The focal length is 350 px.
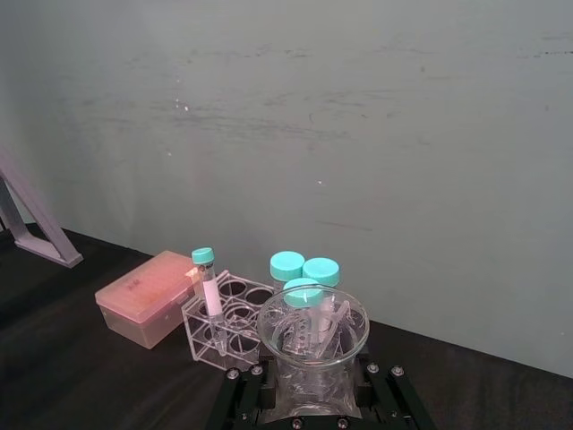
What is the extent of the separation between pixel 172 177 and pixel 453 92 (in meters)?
0.669

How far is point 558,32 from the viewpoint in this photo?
1.483 ft

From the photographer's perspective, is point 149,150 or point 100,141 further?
point 100,141

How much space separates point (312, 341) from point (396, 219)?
547 mm

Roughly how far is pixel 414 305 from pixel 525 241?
0.244 m

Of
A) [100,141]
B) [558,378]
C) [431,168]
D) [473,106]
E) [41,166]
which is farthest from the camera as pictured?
[41,166]

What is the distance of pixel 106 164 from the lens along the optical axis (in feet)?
3.342

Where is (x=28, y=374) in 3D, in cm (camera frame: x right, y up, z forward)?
(-28.6, -17.7, 38.8)

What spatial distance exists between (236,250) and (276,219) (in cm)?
16.9

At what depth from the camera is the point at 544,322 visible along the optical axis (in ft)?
2.015

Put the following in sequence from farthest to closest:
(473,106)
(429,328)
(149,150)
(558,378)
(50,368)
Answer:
(149,150) → (429,328) → (473,106) → (50,368) → (558,378)

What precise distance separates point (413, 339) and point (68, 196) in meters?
1.220

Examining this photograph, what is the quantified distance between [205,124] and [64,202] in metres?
0.765

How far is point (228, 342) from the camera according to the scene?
377mm

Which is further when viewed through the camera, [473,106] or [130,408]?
[473,106]

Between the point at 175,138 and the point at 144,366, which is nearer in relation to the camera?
the point at 144,366

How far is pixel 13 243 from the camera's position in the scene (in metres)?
0.659

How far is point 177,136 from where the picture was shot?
83.7 centimetres

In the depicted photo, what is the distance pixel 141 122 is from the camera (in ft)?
2.876

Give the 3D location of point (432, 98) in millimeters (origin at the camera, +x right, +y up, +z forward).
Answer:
(230, 183, 549)

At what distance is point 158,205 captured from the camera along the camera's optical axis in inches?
38.76

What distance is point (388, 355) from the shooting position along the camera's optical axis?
38.1 centimetres

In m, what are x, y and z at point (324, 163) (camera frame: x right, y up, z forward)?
(0.075, 0.101, 0.683)
